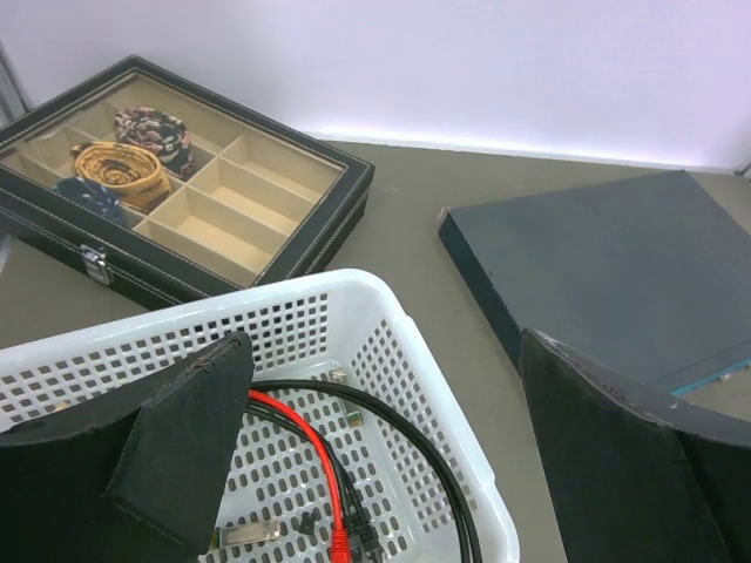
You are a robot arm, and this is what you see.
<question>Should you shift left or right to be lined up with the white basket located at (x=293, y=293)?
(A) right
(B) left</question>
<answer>B</answer>
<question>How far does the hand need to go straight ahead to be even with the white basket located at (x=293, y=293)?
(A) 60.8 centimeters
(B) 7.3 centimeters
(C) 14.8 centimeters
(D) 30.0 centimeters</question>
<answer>C</answer>
